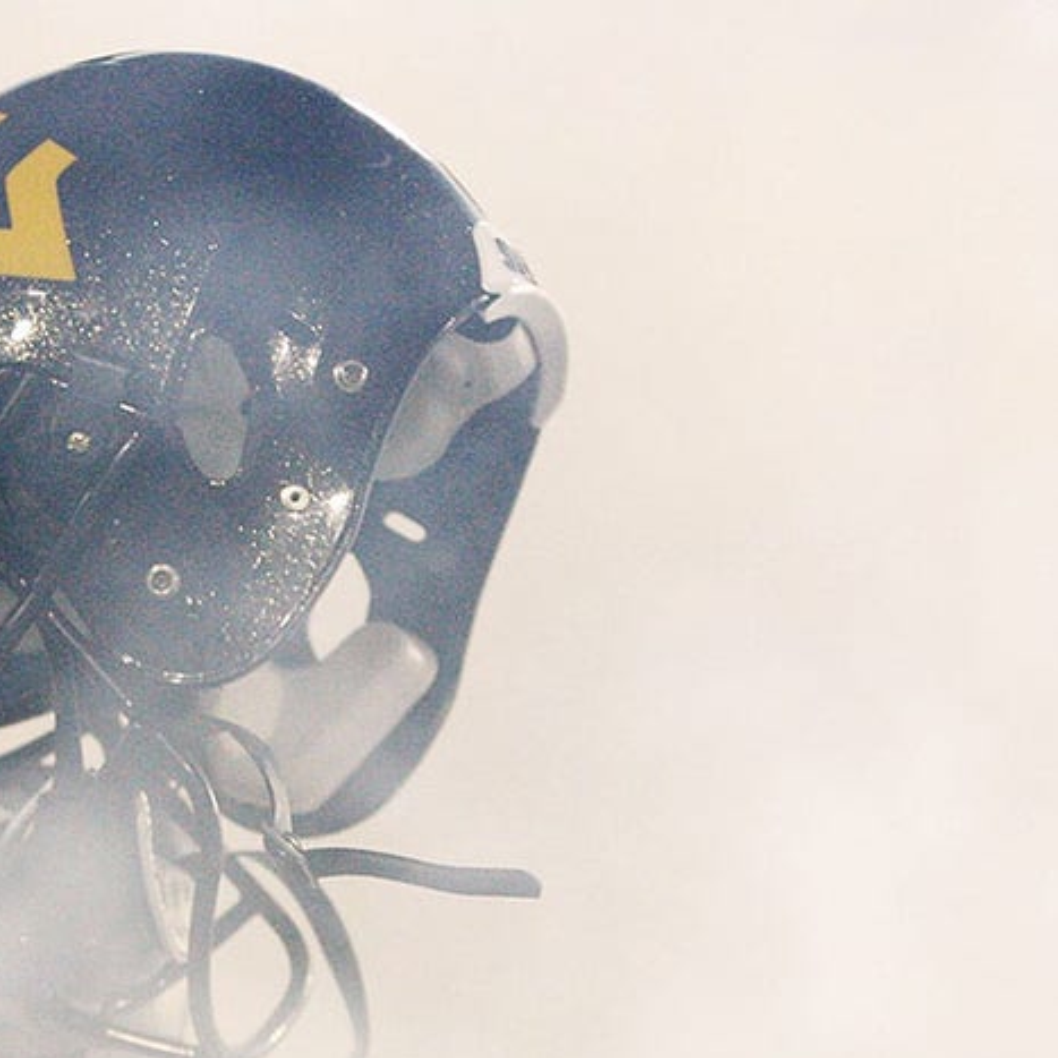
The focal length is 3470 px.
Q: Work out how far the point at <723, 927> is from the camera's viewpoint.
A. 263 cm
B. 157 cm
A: B
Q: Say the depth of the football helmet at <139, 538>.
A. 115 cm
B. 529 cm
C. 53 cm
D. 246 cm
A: A
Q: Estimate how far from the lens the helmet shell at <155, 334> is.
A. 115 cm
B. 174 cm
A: A
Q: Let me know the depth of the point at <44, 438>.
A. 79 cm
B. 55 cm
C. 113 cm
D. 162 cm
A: C
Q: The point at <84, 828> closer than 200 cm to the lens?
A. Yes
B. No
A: A
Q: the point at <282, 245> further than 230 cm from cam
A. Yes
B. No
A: B
